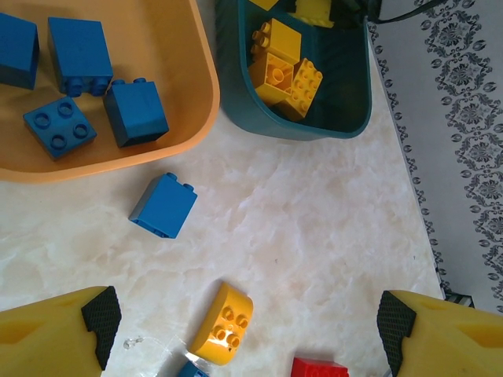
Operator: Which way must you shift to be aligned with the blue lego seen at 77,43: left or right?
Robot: Left.
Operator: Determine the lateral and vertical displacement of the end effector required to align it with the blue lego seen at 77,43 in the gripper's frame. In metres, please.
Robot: Left: 0.114 m, up: 0.071 m.
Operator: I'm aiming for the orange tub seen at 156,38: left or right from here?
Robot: Left.
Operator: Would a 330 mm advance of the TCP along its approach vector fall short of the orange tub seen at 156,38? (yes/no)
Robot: No.
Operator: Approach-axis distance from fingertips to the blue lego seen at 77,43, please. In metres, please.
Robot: Approximately 0.154 m.
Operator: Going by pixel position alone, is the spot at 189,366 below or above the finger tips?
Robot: Below.
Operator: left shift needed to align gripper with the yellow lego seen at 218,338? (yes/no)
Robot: Yes.
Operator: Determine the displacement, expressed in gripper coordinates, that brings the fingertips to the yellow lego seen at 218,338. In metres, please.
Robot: Left: 0.024 m, down: 0.147 m, forward: 0.104 m.
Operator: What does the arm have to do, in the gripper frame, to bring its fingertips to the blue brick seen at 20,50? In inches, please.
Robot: Left: 5.5 in, up: 2.6 in, forward: 5.2 in.
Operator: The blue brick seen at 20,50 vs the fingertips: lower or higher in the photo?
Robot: Higher.
